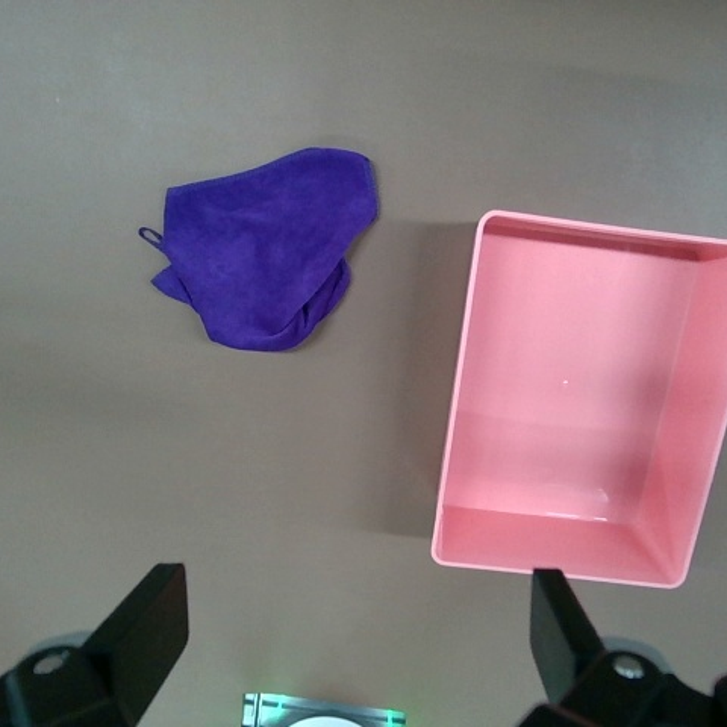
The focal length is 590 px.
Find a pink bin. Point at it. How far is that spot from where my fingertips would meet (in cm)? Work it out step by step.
Where the fingertips would meet: pixel (364, 579), depth ≈ 16.4 cm
Pink bin: pixel (606, 333), depth ≈ 58.7 cm
Ahead = object depth - fingertip depth = 58.7 - 16.4 = 42.3 cm
Right of the fingertips ≈ 21.4 cm
Down from the fingertips ≈ -9.2 cm
Distance = sqrt(ahead^2 + right^2 + down^2) = sqrt(42.3^2 + 21.4^2 + (-9.2)^2) = 48.3 cm
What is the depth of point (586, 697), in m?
0.095
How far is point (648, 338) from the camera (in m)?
0.587
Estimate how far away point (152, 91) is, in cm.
53.8
